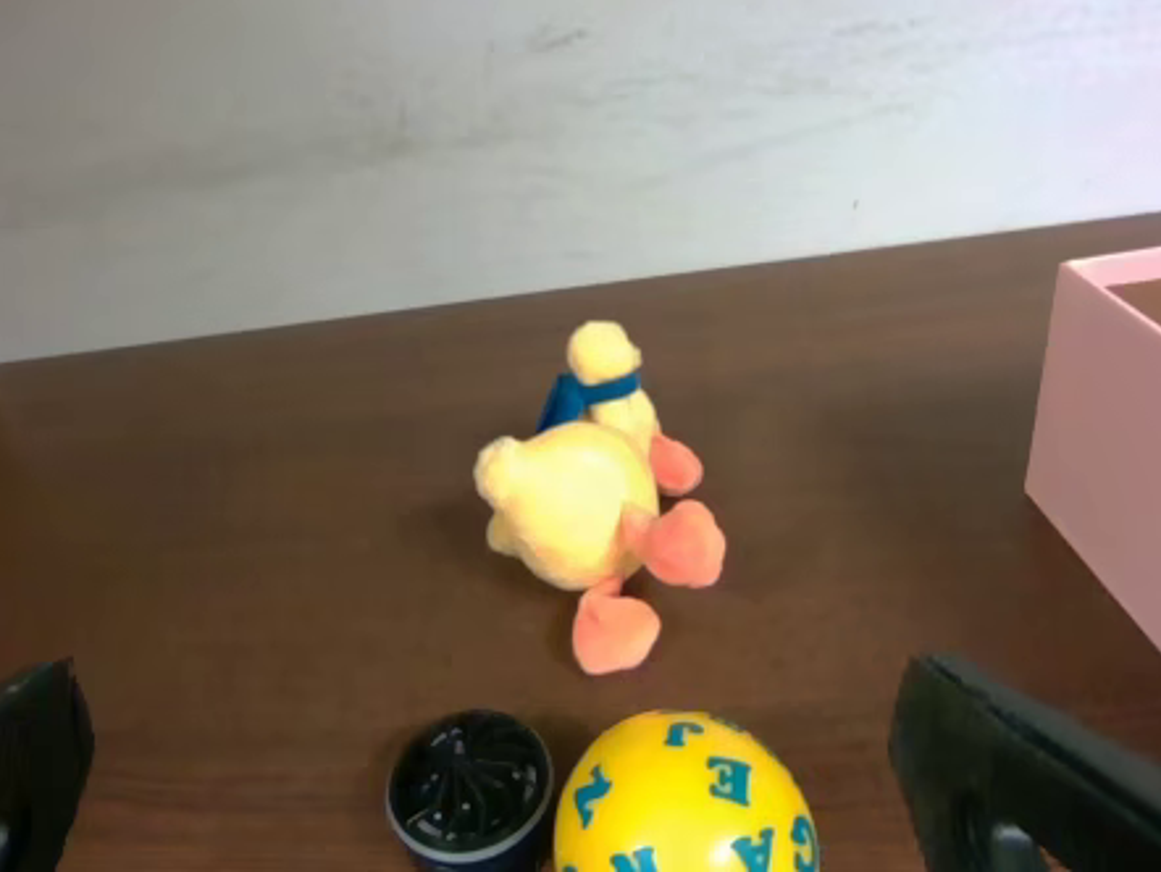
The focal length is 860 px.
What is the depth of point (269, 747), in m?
0.313
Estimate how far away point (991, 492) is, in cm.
35.8
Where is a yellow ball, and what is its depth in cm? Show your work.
Location: (684, 797)
Edges: (563, 791), (799, 791)
Span in pixels = 799 - 563 = 236 px
Physical span ≈ 6.0 cm
Depth = focal length · physical span / span in pixels = 860 · 6.0 / 236 = 21.9 cm
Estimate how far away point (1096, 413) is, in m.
0.291
